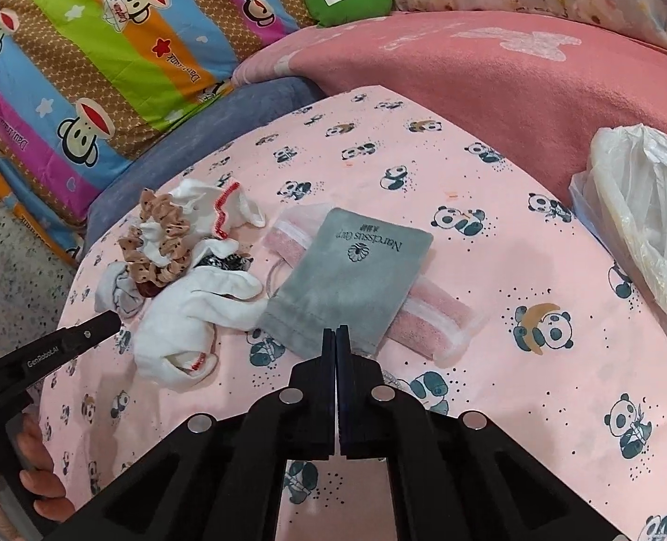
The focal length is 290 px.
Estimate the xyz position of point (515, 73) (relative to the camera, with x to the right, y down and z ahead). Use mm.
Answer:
(235, -255, 255)

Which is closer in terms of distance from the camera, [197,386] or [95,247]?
[197,386]

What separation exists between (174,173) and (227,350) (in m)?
0.520

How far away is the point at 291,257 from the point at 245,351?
6.8cm

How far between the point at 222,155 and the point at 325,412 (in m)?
0.413

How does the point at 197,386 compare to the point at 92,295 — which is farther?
the point at 92,295

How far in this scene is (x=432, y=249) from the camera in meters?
0.169

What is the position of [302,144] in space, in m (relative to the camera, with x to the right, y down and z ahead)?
(-0.037, -0.147, 0.316)

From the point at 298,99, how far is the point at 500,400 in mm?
744

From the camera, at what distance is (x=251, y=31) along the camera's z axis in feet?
2.451

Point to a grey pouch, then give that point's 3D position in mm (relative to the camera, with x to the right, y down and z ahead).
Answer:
(352,276), at (10, 3, 160)

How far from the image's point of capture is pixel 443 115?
0.404 metres

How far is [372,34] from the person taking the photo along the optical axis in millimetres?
489

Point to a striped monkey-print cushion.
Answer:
(98,48)

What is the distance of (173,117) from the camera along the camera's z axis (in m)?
0.761

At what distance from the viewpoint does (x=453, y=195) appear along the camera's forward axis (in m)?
0.189

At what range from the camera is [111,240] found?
40.4 centimetres

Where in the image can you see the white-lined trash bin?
[648, 215]

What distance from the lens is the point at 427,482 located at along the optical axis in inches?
1.80

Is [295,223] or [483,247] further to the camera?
[295,223]

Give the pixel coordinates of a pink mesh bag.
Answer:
(432,319)

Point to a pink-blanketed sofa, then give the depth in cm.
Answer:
(497, 76), 28.0 cm
